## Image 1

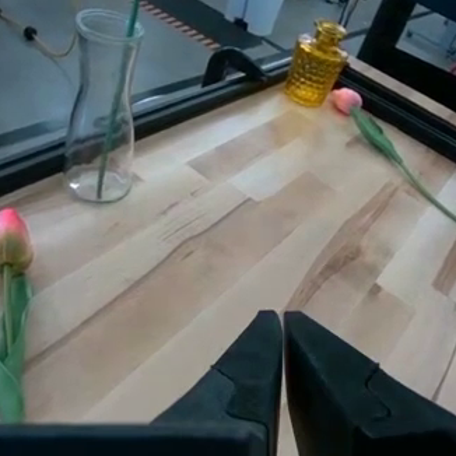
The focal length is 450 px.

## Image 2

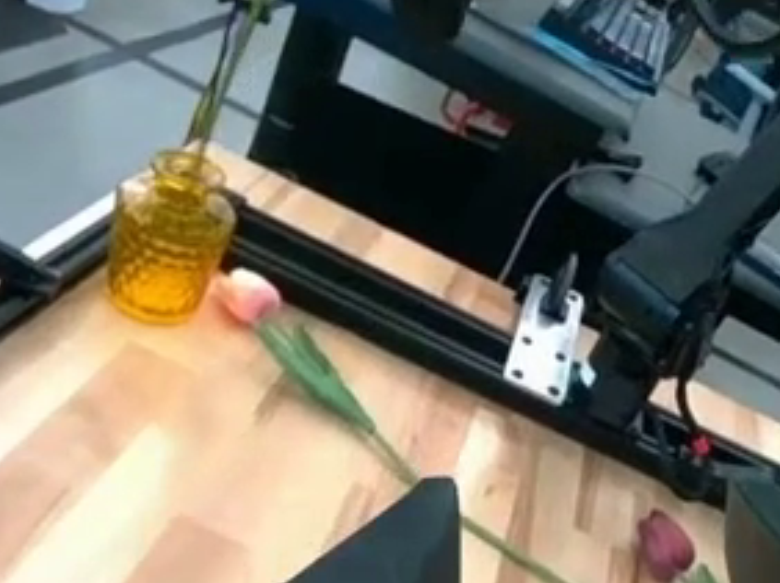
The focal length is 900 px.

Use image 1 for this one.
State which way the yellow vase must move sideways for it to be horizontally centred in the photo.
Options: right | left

left

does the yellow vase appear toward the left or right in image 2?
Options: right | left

left

